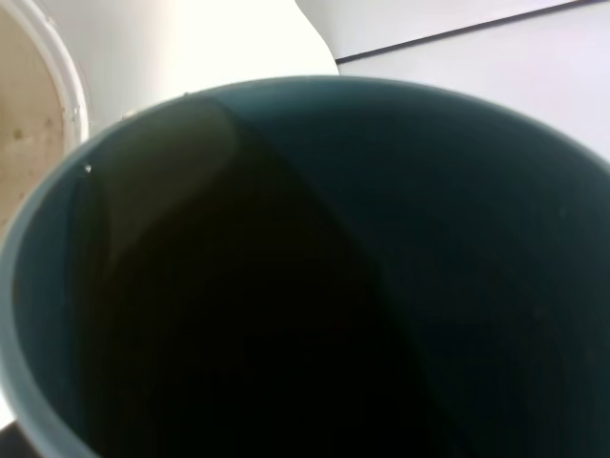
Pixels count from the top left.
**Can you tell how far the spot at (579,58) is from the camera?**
The spot at (579,58) is at a depth of 29.7 cm.

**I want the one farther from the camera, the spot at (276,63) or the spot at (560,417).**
Comparing the spot at (276,63) with the spot at (560,417), the object at greater depth is the spot at (276,63).

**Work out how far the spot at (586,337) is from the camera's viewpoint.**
The spot at (586,337) is at a depth of 10.3 cm.

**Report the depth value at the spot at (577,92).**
The z-distance from the camera to the spot at (577,92) is 30.0 cm.

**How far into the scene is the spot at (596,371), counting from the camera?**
Along the camera's viewing axis, the spot at (596,371) is 9.5 cm out.

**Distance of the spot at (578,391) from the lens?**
The spot at (578,391) lies at roughly 9.8 cm from the camera.

